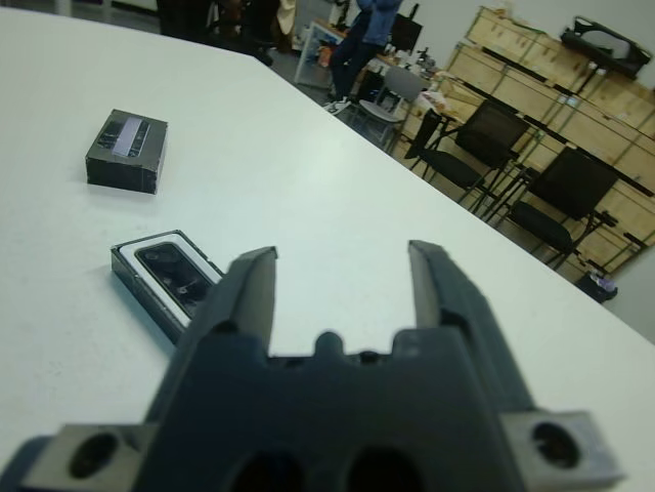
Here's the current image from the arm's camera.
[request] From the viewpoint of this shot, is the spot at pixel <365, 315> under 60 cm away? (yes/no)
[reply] Yes.
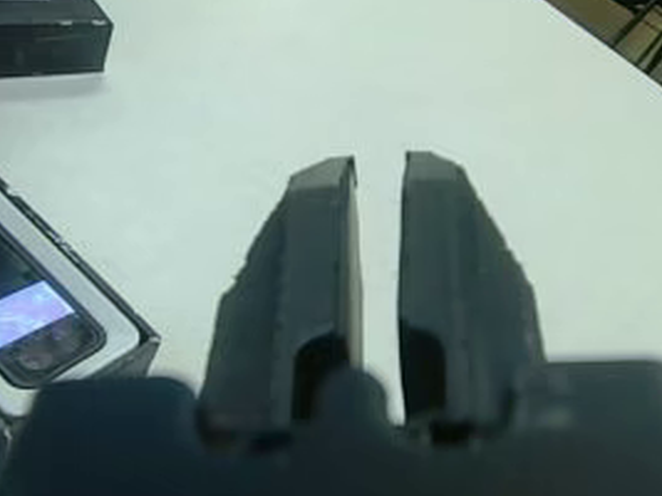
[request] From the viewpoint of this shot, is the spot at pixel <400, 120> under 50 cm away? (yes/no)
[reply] Yes.
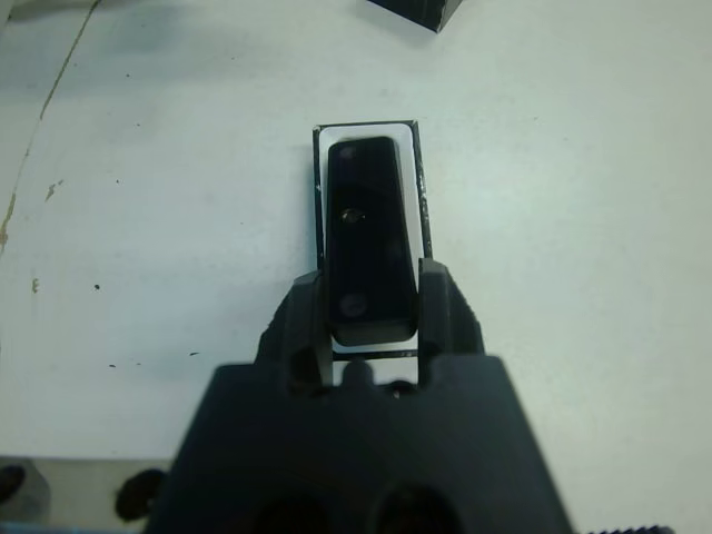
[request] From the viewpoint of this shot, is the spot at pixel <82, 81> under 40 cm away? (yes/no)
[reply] Yes.
